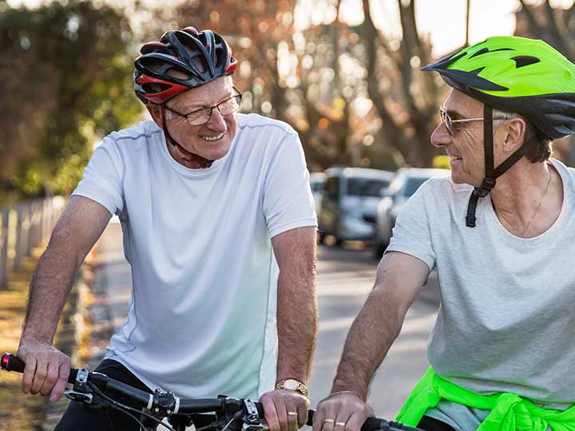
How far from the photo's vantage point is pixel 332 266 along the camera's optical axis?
2538cm

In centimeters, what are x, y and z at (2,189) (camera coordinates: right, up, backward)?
(-1517, 138, -7717)

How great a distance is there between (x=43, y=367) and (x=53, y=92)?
4627 cm

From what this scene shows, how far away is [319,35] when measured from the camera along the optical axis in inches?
2016

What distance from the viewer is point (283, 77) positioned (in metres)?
54.4

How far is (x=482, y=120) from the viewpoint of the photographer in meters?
3.49

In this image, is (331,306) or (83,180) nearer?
(83,180)

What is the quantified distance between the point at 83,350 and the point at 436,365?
29.0ft

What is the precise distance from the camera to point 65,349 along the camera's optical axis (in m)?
11.7

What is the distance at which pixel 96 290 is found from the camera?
19.9 meters

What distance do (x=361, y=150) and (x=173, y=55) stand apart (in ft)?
208

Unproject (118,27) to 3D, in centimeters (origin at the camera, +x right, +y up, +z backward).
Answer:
(-591, 659, -5087)

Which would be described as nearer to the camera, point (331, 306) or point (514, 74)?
point (514, 74)

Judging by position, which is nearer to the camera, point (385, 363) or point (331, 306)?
point (385, 363)

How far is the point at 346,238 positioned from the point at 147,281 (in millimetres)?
28882

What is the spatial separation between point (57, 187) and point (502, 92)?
72522mm

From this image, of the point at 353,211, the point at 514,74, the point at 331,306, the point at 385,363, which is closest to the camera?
the point at 514,74

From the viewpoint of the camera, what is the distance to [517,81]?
3.45 m

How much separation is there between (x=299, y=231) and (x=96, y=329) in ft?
34.8

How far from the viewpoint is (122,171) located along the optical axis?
405cm

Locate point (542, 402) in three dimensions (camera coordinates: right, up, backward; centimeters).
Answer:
(61, -45, -355)

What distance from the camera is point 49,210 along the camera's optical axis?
34455 mm

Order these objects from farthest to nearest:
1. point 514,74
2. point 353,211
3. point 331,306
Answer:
point 353,211 > point 331,306 > point 514,74
